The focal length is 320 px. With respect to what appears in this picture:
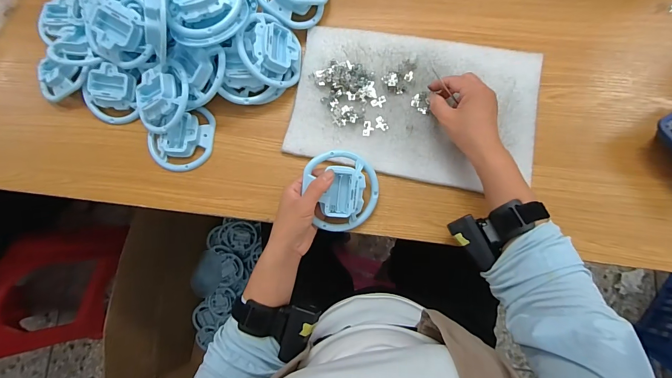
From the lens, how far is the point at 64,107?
19.35 inches

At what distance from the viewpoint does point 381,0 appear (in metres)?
0.497

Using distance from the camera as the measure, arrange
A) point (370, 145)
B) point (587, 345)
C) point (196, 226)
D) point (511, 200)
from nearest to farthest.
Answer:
point (587, 345)
point (511, 200)
point (370, 145)
point (196, 226)

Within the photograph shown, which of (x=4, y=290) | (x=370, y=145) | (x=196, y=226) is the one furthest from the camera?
(x=196, y=226)

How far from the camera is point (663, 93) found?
43.5 cm

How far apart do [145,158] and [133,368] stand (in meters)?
0.662

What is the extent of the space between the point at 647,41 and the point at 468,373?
1.726ft

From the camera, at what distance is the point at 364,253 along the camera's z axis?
1104 mm

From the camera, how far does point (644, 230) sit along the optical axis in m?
0.412

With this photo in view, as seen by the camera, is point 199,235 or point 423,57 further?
point 199,235

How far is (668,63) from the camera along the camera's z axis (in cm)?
44.4

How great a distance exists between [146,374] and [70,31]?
83.8cm

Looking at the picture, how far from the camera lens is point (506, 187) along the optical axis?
35.9 centimetres

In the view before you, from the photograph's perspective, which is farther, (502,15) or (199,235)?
(199,235)

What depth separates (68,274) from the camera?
1.148 metres

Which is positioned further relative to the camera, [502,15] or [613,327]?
[502,15]

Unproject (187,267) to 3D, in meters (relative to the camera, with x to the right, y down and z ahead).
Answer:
(-0.483, 0.256, 1.046)

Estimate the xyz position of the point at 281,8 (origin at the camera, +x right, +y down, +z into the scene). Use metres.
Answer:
(-0.078, -0.258, 0.458)

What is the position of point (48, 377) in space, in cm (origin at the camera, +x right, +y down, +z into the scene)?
(-97.5, 63.9, 109.0)

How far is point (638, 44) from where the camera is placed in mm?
455

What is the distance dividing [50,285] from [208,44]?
125.2 centimetres

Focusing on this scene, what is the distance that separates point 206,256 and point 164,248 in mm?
157

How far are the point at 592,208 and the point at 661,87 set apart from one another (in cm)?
20.0
